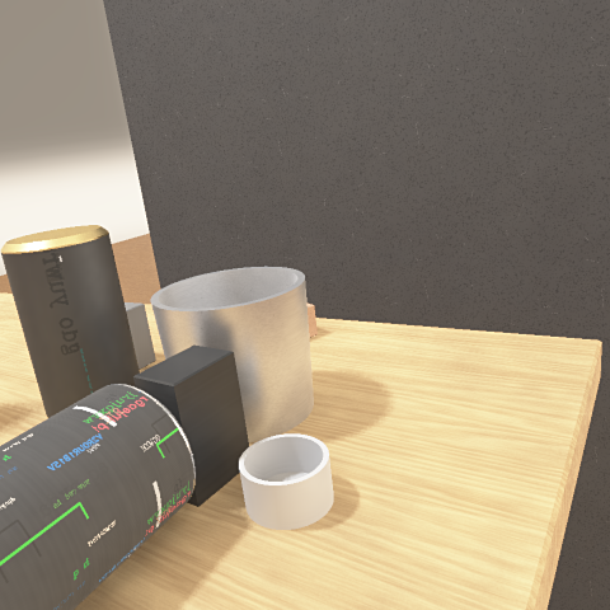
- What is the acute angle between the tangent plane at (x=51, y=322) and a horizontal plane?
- Approx. 90 degrees.
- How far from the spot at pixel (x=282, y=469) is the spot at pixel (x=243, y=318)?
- Approx. 0.079m.
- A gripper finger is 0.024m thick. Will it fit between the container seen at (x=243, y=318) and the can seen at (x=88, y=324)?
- Yep.
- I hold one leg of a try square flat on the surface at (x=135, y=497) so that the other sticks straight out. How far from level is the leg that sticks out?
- Approx. 9 degrees.
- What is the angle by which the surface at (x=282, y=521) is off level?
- Approx. 90 degrees.
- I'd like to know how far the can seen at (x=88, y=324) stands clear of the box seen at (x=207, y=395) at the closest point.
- Approx. 0.089m.
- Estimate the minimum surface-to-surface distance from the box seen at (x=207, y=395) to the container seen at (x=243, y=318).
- Approx. 0.005m.
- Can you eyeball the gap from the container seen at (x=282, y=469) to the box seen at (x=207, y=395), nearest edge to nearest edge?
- Approx. 0.015m.
